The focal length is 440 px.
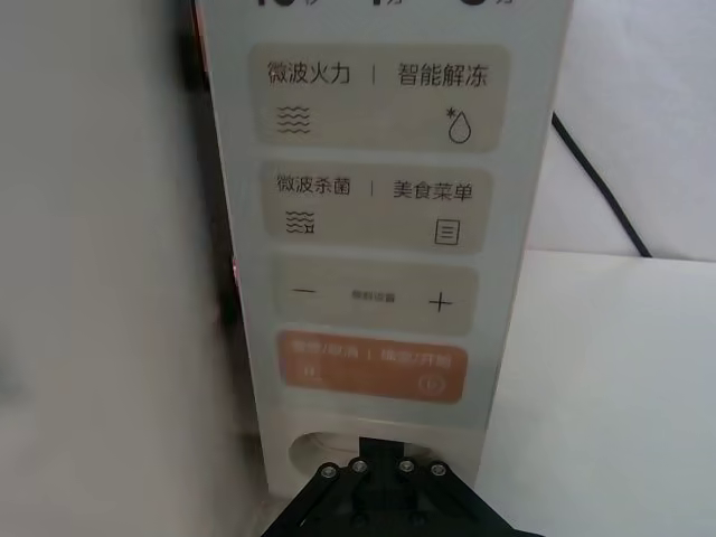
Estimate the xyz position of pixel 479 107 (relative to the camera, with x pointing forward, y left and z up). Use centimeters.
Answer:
(9.6, -2.7, 3.6)

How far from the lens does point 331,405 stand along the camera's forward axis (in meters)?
0.15

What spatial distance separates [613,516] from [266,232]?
0.616 feet

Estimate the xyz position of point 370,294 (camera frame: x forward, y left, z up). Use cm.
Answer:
(12.3, -0.4, -0.7)

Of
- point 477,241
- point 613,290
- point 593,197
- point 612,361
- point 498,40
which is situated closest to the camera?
point 498,40

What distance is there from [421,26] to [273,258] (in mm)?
68

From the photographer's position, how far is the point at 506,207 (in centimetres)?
10.6

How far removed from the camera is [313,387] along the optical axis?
14.3 centimetres

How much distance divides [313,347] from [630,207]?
0.35m

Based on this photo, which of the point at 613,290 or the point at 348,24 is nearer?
the point at 348,24

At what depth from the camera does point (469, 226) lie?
10.9 centimetres

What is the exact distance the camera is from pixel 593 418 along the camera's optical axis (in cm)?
23.1

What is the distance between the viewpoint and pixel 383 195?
10.9cm

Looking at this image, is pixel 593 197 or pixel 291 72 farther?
pixel 593 197

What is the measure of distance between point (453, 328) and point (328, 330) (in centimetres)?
3.6

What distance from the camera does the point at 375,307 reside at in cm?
12.5

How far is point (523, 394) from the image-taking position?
0.25 metres

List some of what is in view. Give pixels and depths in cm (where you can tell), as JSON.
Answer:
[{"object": "button", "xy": [335, 457]}, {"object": "orange key", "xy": [371, 367], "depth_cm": 13.6}, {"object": "control panel", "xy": [369, 223], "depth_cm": 11.3}]
